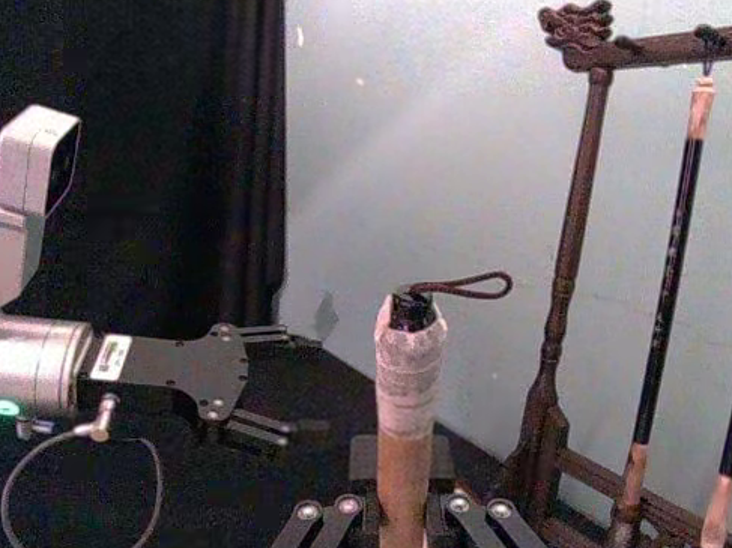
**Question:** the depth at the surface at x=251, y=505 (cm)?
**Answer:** 46.4

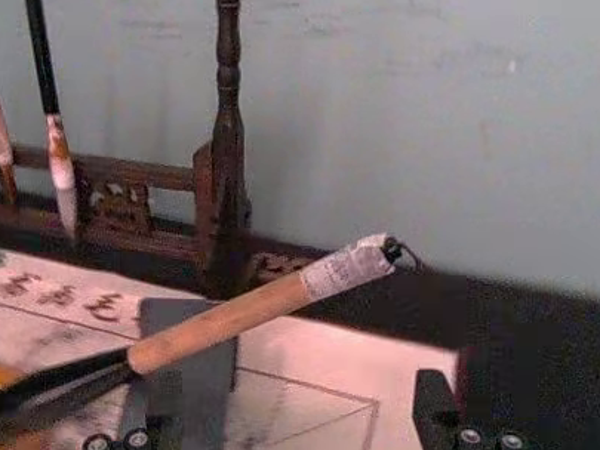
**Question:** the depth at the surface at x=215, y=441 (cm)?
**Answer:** 22.8

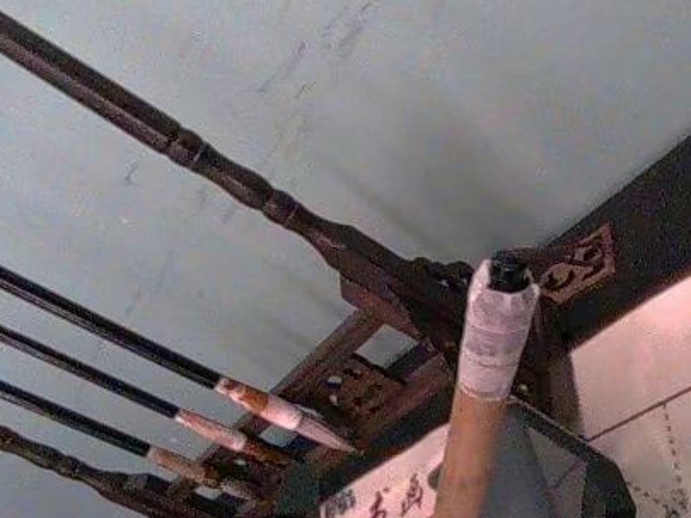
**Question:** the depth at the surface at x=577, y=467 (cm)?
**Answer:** 23.6

